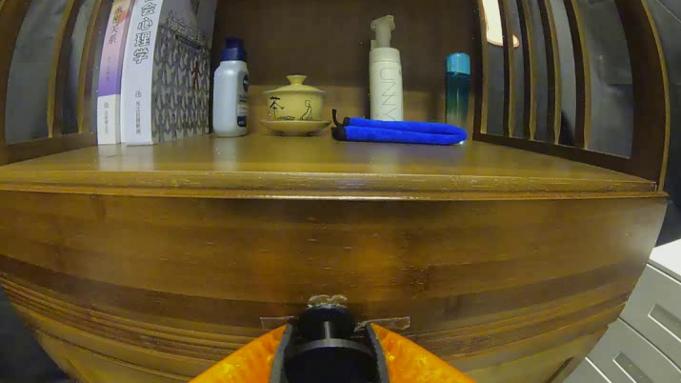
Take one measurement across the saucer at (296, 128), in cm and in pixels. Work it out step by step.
Real span ~ 6.5 cm
Edges: (267, 126), (323, 127)
Span in the image = sqrt((323 - 267)**2 + (127 - 126)**2) = 56 px
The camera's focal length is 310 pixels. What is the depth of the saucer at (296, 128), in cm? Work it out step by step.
Distance = focal length * real span / span in the image = 310 * 6.5 / 56 = 36.0 cm
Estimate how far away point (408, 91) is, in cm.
45.4
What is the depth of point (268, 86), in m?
0.440
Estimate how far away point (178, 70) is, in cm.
29.1
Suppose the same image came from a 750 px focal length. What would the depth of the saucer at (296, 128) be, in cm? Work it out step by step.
Distance = focal length * real span / span in the image = 750 * 6.5 / 56 = 87.1 cm
